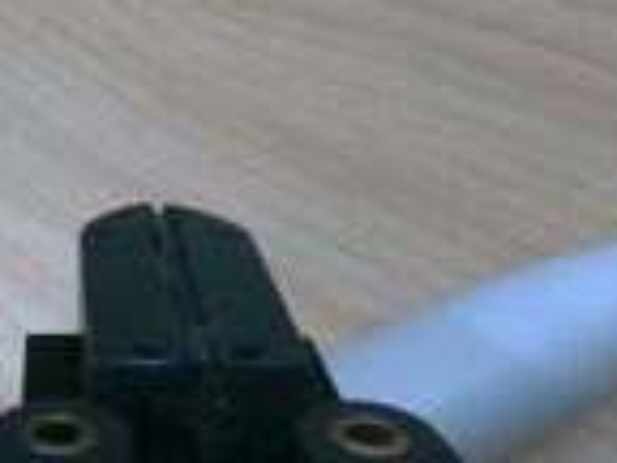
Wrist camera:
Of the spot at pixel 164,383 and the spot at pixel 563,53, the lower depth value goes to the spot at pixel 164,383.
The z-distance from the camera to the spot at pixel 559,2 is 206 mm.
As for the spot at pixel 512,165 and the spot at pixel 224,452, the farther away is the spot at pixel 512,165.
